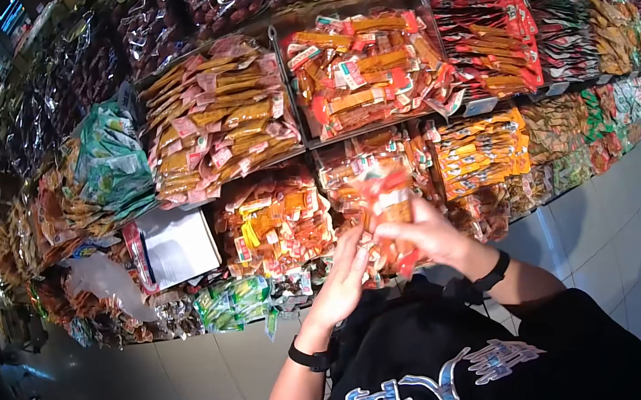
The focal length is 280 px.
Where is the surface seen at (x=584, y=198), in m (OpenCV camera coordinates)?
(2.085, 0.019, 1.431)

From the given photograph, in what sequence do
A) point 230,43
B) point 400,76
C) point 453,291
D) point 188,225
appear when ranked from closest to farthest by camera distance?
point 453,291, point 230,43, point 400,76, point 188,225

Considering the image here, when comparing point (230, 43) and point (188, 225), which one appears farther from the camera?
point (188, 225)

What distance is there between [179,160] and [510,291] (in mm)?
570

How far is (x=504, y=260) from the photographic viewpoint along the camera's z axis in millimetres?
323

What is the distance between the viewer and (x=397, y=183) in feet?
1.085

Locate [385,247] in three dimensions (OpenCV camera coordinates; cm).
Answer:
(9.0, 6.8, 37.7)

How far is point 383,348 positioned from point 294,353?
0.130m

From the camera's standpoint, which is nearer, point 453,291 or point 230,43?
point 453,291

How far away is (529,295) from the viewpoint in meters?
0.298

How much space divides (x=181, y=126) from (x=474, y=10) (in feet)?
1.985

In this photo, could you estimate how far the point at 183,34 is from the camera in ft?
1.307

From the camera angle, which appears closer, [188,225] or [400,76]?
[400,76]

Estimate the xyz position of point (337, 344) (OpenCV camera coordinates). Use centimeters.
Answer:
(1.9, 23.1, 39.7)

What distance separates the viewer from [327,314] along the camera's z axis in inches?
13.79

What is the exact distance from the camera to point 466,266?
34.0 cm

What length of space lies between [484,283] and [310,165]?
450 mm

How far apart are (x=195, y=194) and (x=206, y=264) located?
0.766 ft

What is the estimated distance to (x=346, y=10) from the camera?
1.695 ft

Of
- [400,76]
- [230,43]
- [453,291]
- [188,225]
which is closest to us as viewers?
[453,291]

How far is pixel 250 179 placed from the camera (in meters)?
0.651

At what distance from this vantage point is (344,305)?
0.347 meters

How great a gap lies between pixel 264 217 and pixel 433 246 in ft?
1.359
